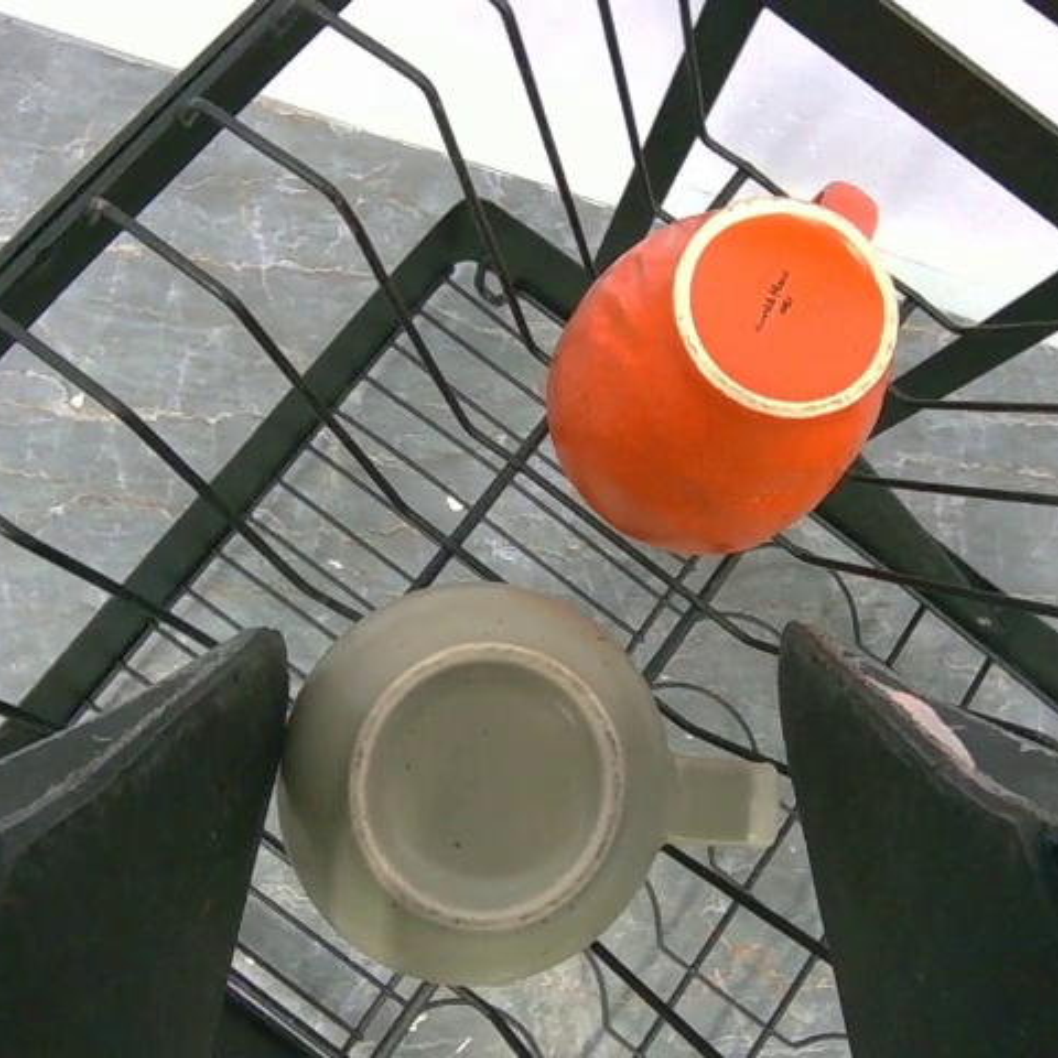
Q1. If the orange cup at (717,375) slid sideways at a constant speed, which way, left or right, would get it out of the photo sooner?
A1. Right.

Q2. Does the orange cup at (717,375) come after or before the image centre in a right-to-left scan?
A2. Before.

